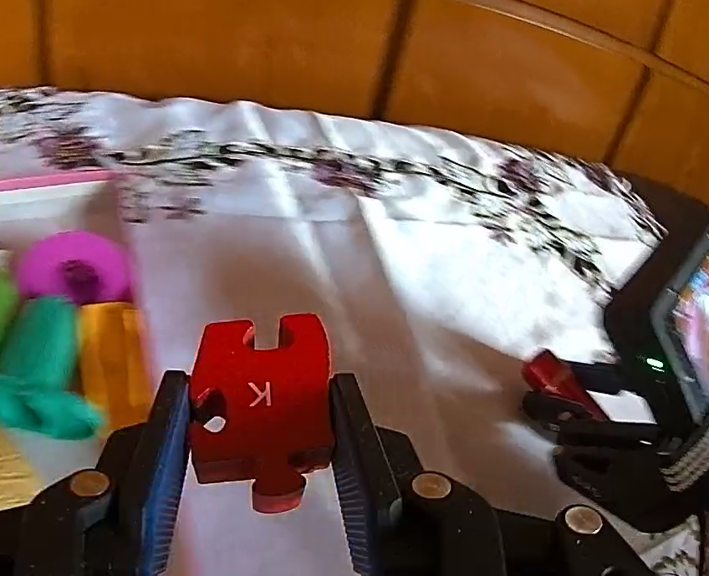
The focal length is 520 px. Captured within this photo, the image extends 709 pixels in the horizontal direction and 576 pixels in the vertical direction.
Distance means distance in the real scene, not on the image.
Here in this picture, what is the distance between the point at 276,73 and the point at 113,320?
389 millimetres

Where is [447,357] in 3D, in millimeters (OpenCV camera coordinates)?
(58, 43, 312)

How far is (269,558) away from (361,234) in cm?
23.8

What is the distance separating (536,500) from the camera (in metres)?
0.25

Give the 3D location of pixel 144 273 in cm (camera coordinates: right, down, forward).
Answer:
(-12.4, -0.8, 28.6)

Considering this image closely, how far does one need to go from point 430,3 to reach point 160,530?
1.845ft

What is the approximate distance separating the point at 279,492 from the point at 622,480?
172 millimetres

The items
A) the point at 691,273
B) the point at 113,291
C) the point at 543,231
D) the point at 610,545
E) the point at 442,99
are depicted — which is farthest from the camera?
the point at 442,99

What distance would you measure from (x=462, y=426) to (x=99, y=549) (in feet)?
0.78

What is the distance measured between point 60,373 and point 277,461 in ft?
0.46

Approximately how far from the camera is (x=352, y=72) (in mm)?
540

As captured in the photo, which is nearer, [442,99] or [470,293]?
[470,293]

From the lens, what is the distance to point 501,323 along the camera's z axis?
0.35m

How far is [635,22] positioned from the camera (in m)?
0.56

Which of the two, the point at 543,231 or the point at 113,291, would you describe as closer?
the point at 113,291

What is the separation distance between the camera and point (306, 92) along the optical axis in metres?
0.55

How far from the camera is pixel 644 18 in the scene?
555 millimetres

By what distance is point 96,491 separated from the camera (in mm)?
71

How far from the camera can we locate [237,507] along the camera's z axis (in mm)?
205

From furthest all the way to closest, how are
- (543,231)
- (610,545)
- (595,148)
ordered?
1. (595,148)
2. (543,231)
3. (610,545)

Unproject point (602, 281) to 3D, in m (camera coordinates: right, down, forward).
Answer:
(0.228, -0.002, 0.432)

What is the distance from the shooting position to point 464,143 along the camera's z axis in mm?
545

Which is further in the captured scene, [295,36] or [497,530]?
[295,36]
